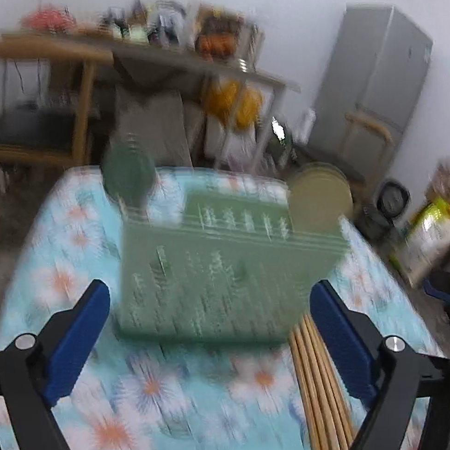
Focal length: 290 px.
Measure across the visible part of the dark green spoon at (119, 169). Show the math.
Physical span ~ 4.3 cm
Edge pixels: (101, 162), (154, 184)
Span in the image = sqrt((154 - 101)**2 + (184 - 162)**2) = 57 px
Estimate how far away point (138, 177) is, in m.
0.200
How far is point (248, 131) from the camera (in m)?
1.957
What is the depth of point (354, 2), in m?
1.794
